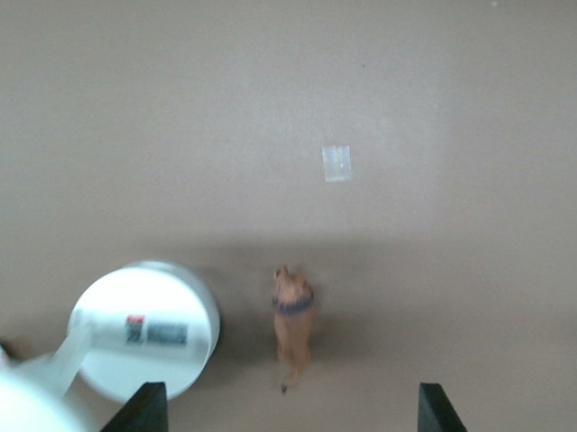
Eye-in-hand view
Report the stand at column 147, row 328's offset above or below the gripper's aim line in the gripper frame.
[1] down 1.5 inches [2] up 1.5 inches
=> 1
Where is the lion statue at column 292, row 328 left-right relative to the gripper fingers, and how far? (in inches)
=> left 0.5 inches
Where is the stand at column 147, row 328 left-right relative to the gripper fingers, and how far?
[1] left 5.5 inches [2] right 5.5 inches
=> 1
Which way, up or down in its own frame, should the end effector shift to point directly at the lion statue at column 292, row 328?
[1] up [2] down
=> 2
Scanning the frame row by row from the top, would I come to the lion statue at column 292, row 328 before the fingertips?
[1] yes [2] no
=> 1
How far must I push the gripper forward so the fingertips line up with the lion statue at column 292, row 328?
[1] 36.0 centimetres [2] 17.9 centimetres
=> 2
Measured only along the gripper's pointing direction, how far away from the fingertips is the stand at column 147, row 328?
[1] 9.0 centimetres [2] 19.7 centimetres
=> 2
